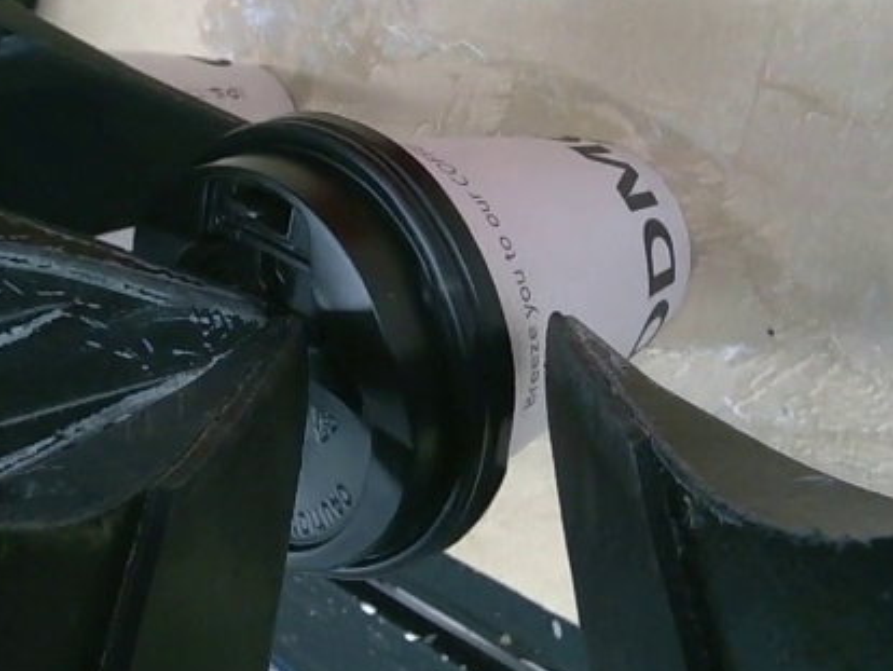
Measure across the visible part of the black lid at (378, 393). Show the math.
Actual size ~ 8.2 cm
Edge pixels: (248, 128), (452, 542)
Size in pixels = sqrt((452 - 248)**2 + (542 - 128)**2) = 462 px
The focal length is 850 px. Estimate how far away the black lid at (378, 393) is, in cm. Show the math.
Depth = focal length * actual size / size in pixels = 850 * 8.2 / 462 = 15.1 cm
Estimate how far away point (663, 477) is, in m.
0.078
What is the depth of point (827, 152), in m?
0.200
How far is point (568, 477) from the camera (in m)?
0.122
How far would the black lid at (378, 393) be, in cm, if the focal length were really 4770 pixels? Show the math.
Depth = focal length * actual size / size in pixels = 4770 * 8.2 / 462 = 84.7 cm
